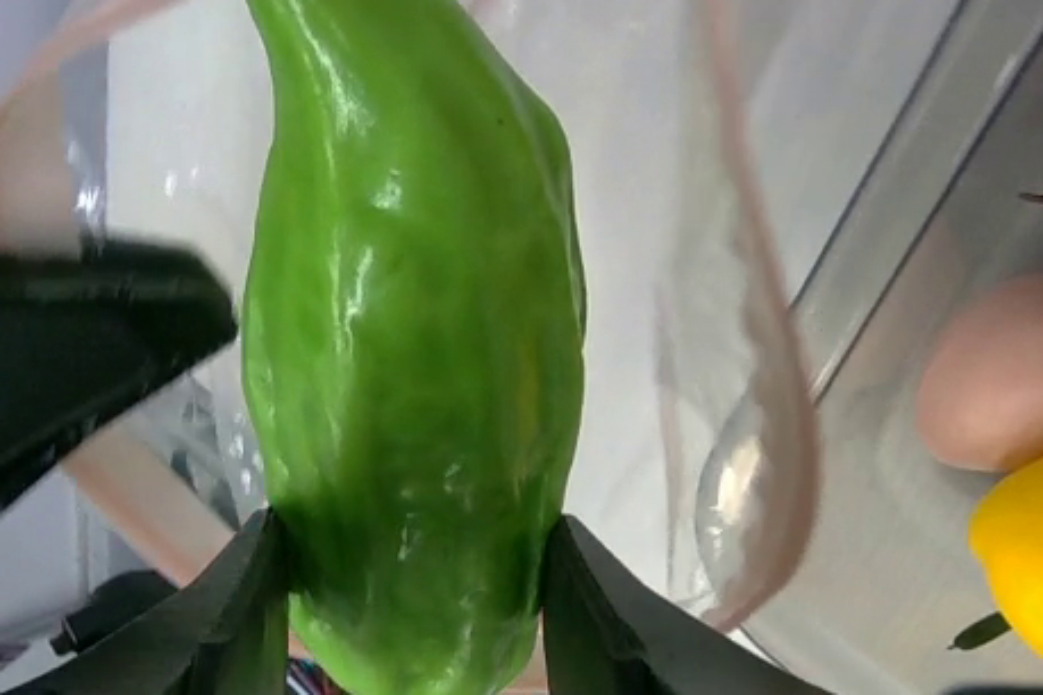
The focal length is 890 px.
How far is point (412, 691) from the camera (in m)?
0.146
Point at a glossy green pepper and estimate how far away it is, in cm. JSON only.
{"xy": [414, 285], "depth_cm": 10.7}
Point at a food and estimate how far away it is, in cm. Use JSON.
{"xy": [1041, 369], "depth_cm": 21.8}
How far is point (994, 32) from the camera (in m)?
0.175
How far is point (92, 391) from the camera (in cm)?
13.6
